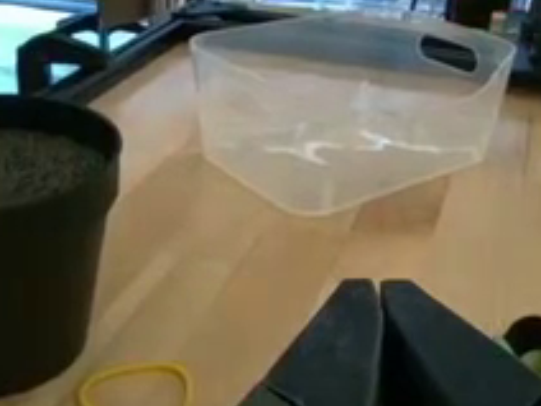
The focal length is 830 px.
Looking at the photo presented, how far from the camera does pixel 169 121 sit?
2.036 feet

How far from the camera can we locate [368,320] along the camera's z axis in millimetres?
92

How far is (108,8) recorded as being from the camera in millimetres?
3075

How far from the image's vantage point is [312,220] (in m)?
0.496

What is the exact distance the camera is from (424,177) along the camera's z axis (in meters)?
0.552

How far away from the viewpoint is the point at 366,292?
10.2 centimetres

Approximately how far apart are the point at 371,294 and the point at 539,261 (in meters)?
0.389

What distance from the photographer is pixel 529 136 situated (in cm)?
62.3

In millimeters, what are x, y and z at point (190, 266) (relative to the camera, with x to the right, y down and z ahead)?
(-43, 34, 446)

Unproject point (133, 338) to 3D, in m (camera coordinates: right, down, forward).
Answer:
(-0.063, 0.063, 0.387)

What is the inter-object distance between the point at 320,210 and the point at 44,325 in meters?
0.209

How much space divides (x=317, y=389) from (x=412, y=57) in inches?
24.14

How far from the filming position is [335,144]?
19.92 inches

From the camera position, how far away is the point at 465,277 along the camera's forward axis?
1.465ft

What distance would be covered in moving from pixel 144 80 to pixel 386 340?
2.075 feet

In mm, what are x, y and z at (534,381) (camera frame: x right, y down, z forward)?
(24, 16, 76)

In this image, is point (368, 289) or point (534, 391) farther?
point (368, 289)

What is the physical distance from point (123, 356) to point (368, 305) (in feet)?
0.968

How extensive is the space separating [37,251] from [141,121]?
12.64 inches
